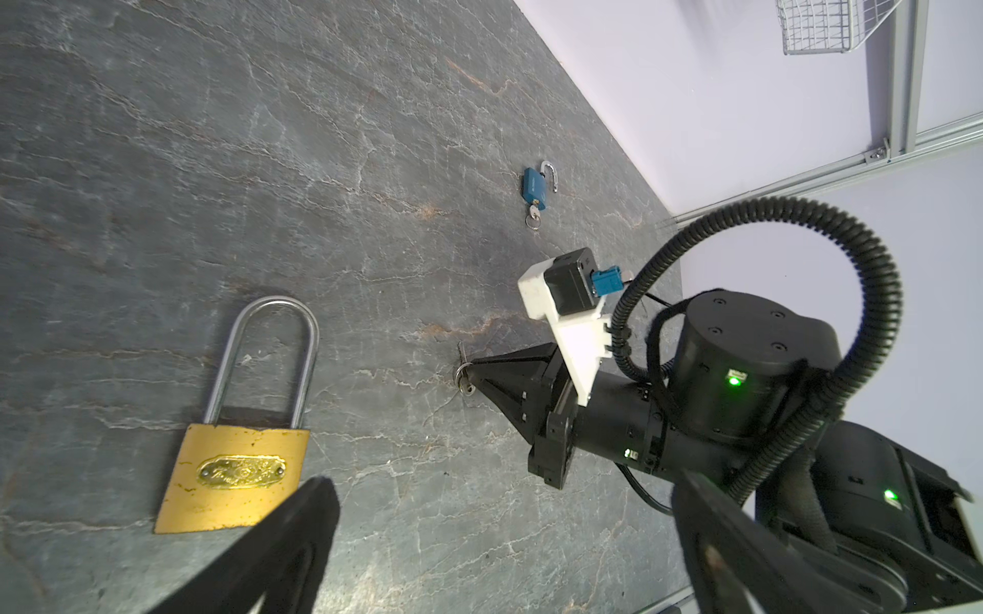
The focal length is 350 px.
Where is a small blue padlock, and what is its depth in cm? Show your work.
Position in the image: (534, 180)
Endpoints: (540, 170), (540, 210)
Apparent size = 210 − 170 = 40 px
Physical size ≈ 4.7 cm
Distance from the camera = focal length × physical size ÷ apparent size = 350 × 4.7 ÷ 40 = 41.1 cm
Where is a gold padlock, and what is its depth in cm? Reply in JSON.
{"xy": [237, 467], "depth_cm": 17.5}
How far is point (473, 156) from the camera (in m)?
0.36
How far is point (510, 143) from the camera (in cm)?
41.7
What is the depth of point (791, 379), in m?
0.16
